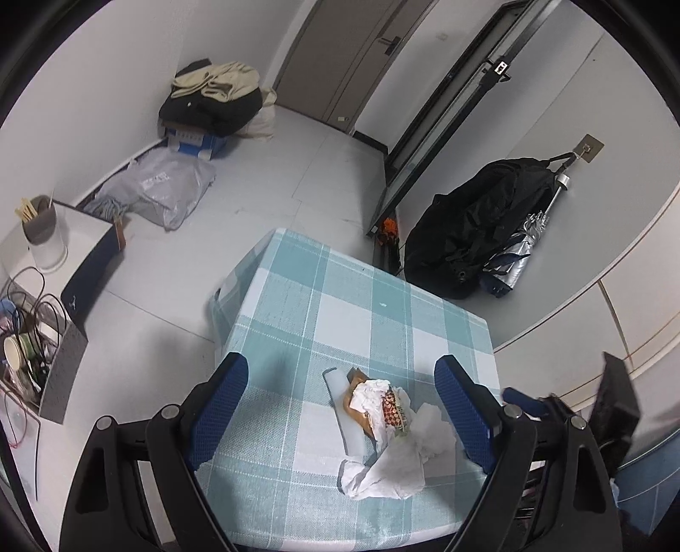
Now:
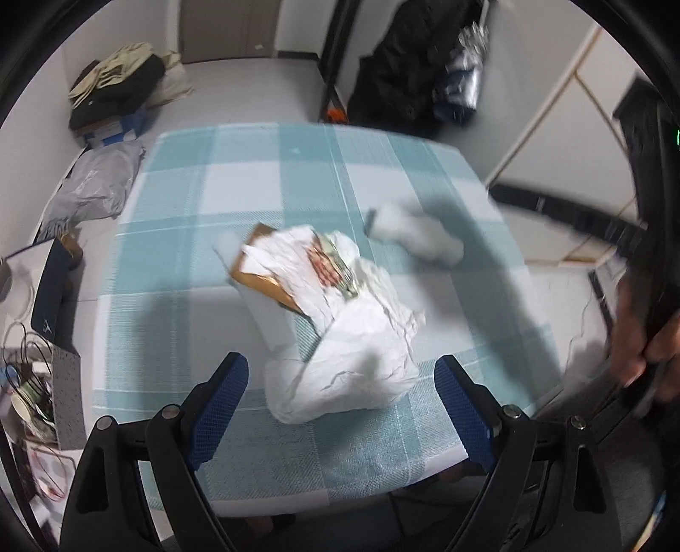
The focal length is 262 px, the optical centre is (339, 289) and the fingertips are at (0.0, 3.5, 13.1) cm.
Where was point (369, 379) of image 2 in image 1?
[397, 483]
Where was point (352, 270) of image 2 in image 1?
[408, 420]
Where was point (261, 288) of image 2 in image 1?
[356, 418]
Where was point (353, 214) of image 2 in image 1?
[410, 373]
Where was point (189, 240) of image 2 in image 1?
[304, 360]
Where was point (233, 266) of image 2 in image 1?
[343, 400]
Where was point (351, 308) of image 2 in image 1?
[398, 440]
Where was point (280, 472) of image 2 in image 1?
[333, 527]
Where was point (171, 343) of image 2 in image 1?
[283, 434]
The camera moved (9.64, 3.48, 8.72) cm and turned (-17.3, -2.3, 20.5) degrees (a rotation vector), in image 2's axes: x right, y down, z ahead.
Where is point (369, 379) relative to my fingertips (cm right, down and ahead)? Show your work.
In image 1: (397, 483)
Lens distortion: too large to triangulate
Depth by eye ≈ 14.3 cm
Right of the camera ≈ 1.8 cm
Down from the camera ≈ 5.2 cm
Offset = (right, down, depth) - fingertips = (1.8, 5.2, 14.3) - (0.0, 3.5, 13.1) = (1.8, 1.7, 1.2) cm
Between the fingers? no
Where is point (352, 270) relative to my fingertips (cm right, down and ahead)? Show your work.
In image 1: (408, 420)
Lens distortion: too large to triangulate
Depth by eye ≈ 17.1 cm
Right of the camera = (x - centre x) · depth / focal length = (352 - 339) · 17.1 / 262 = 0.8 cm
Down from the camera = (y - centre y) · depth / focal length = (270 - 289) · 17.1 / 262 = -1.2 cm
Offset = (right, down, depth) - fingertips = (0.8, -1.2, 17.1) - (0.0, 3.5, 13.1) = (0.8, -4.7, 4.0) cm
Between the fingers? no
